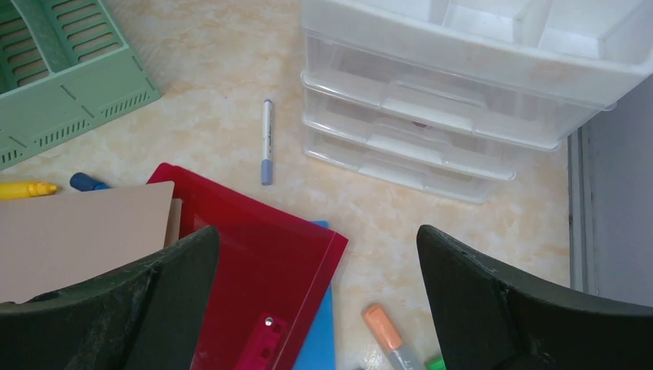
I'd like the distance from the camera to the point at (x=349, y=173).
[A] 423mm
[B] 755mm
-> A
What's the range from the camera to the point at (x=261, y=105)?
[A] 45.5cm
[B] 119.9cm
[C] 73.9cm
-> A
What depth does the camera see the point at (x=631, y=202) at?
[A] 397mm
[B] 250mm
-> A
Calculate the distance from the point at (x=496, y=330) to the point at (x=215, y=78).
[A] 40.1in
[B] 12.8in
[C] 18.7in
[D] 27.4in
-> C
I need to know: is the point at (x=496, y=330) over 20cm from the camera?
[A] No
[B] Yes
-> A
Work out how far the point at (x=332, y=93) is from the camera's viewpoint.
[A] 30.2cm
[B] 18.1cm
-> A
